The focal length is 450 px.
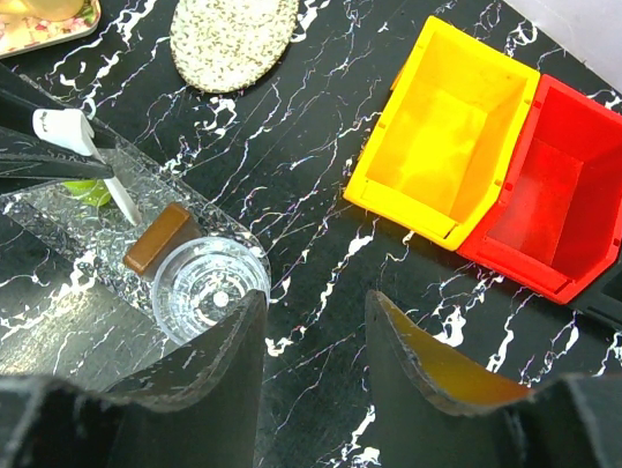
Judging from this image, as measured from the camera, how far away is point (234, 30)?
470mm

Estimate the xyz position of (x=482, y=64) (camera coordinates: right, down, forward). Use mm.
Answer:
(164, -161, 428)

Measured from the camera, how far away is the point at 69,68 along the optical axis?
1.463 feet

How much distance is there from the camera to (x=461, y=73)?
1.482 ft

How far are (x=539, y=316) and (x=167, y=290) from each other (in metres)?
0.362

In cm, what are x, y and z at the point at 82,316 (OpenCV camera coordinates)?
(-20.2, 7.2, 40.0)

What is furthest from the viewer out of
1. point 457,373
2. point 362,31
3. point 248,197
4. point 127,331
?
point 362,31

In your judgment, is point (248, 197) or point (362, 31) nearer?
point (248, 197)

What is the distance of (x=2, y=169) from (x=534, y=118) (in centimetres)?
40.7

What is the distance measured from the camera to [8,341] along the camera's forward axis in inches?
15.31

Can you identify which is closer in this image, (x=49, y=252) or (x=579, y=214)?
(x=49, y=252)

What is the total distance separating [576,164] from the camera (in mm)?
492

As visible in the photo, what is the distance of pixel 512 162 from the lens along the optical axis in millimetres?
395

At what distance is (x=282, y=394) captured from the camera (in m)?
0.407

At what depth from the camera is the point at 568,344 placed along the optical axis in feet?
1.476

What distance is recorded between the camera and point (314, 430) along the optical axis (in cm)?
40.4

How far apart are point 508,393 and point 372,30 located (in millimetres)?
496

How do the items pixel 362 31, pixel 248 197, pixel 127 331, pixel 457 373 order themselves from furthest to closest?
pixel 362 31, pixel 248 197, pixel 127 331, pixel 457 373

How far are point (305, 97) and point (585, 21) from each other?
31.9cm

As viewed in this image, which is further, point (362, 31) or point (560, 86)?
point (362, 31)

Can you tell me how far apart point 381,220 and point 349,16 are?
0.230 m

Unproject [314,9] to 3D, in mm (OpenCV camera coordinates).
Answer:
(4, -242, 493)

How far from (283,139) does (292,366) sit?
0.727ft
